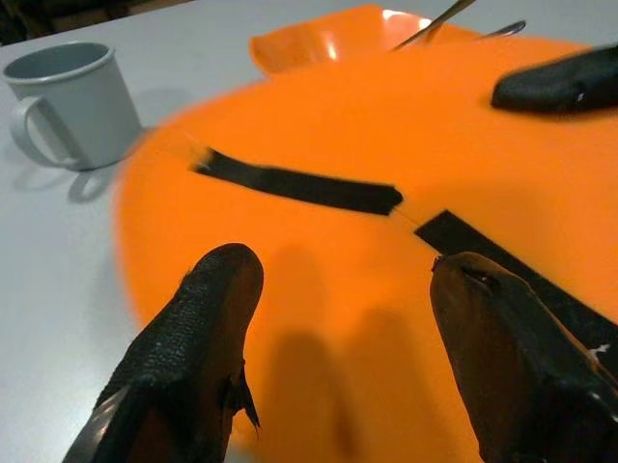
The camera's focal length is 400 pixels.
[request] What is the Euclidean distance between the spot at pixel (x=504, y=320) and the spot at pixel (x=467, y=306) in m?
[reply] 0.014 m
[request] If I'm looking through this camera, how far away is the spot at pixel (x=68, y=351) in m?
[reply] 0.205 m
[request] Is the spot at pixel (x=504, y=320) nearer to the camera than the spot at pixel (x=98, y=122), or the other way round?
[reply] the spot at pixel (x=504, y=320)
[request] How far are the spot at pixel (x=98, y=122) and the spot at pixel (x=39, y=106) from each other in m?
[reply] 0.040 m
[request] Compare the depth of the spot at pixel (x=371, y=205) and the spot at pixel (x=467, y=306). Which is farther?
[reply] the spot at pixel (x=371, y=205)
[request] Between the spot at pixel (x=68, y=351) and the spot at pixel (x=468, y=273), how far is it in m?
[reply] 0.209 m
